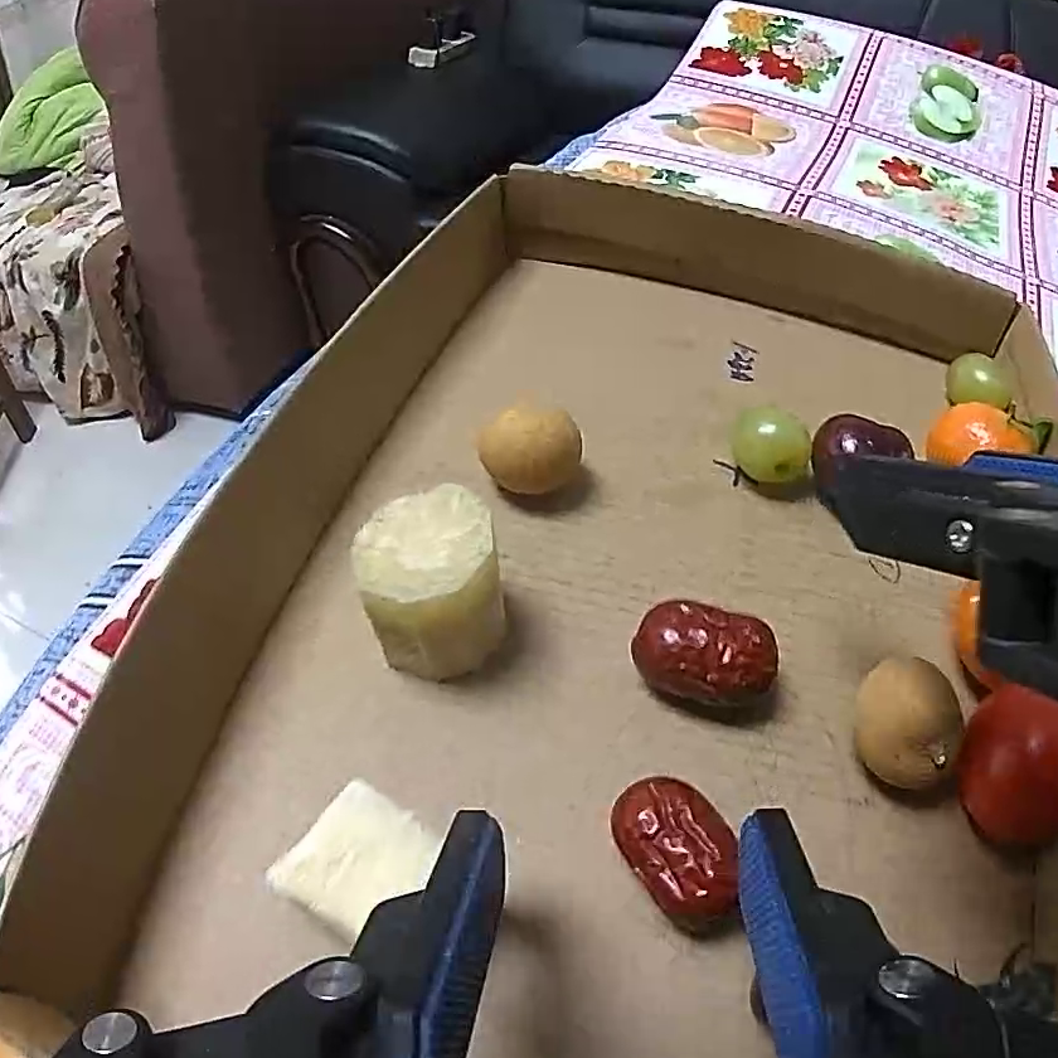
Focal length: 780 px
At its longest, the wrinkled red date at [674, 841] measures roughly 3 cm.
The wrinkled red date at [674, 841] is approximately 2 cm in width.
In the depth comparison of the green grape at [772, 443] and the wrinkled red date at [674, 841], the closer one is the wrinkled red date.
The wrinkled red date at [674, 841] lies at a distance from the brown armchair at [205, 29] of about 127 cm.
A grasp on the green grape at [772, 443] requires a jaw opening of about 2 cm.
